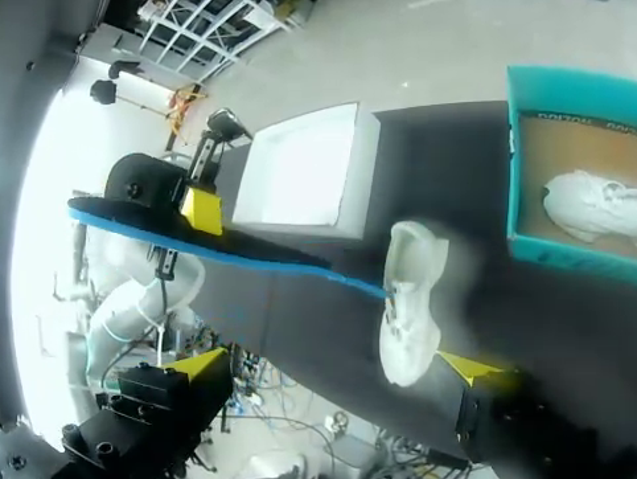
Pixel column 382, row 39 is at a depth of 1.76 metres.
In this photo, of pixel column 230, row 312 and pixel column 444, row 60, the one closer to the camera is pixel column 230, row 312.
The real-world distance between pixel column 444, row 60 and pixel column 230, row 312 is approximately 1.85 metres.
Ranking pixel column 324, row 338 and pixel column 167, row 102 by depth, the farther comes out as pixel column 167, row 102.
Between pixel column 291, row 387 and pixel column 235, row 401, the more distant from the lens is pixel column 235, row 401.
